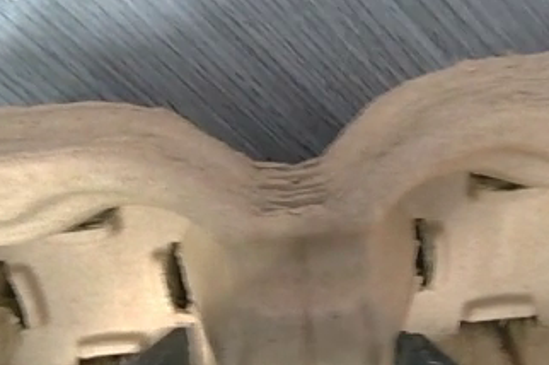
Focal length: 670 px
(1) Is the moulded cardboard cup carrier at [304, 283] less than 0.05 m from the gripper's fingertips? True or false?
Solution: true
